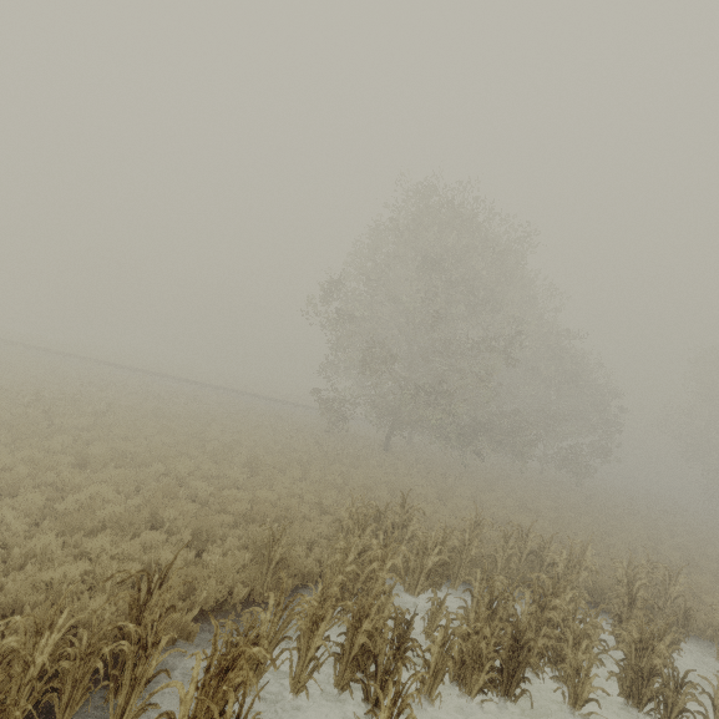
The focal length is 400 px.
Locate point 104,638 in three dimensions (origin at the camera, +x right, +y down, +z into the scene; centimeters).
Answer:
(-375, 408, 586)

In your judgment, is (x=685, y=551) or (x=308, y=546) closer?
(x=308, y=546)

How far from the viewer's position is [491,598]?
27.1 ft

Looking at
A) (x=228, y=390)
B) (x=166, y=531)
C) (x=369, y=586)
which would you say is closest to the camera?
(x=369, y=586)

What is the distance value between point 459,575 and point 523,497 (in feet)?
46.0

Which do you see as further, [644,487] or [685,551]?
[644,487]

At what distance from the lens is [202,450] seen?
15865mm

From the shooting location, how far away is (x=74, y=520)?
25.6 feet

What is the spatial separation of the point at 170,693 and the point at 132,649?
1494 millimetres

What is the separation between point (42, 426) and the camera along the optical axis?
1326cm

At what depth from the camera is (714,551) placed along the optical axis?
2251 cm

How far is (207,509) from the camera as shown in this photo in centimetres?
1048

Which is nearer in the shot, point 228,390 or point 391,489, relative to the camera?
point 391,489

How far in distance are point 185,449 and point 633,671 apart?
45.5ft

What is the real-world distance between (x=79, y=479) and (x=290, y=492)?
6.10 meters

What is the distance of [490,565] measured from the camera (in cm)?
1230

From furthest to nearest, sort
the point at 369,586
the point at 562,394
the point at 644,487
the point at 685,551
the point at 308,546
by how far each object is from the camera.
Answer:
the point at 644,487, the point at 562,394, the point at 685,551, the point at 308,546, the point at 369,586

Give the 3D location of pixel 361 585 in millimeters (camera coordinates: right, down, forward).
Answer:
(40, 4433, 8005)

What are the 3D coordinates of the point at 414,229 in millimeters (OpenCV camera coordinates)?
(3125, -7457, 22745)
